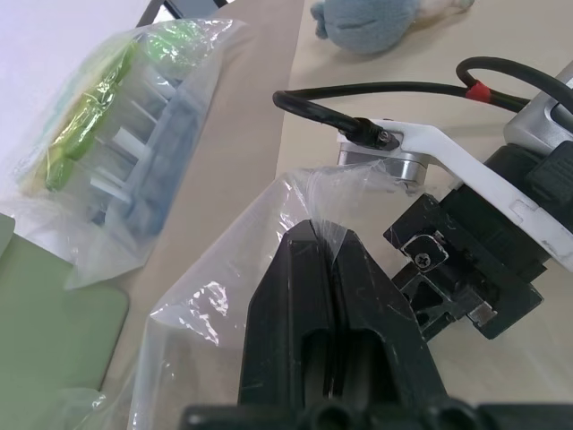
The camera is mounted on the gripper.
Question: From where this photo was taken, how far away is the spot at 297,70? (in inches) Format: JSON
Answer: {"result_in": 15.2}

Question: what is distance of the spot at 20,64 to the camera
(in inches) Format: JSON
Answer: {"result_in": 17.9}

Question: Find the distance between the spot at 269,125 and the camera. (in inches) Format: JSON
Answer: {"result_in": 14.0}

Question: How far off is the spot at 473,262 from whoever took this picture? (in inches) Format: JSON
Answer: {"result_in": 5.3}

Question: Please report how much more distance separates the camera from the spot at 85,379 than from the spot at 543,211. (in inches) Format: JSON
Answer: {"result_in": 6.4}

